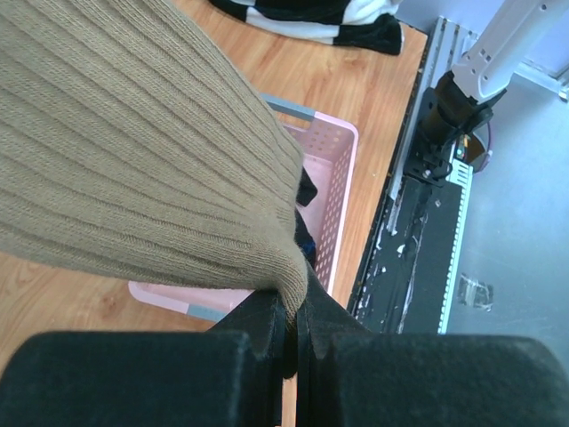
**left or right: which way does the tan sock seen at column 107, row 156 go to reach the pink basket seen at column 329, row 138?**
Right.

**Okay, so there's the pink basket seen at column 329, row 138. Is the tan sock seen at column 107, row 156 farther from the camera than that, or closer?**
Closer.

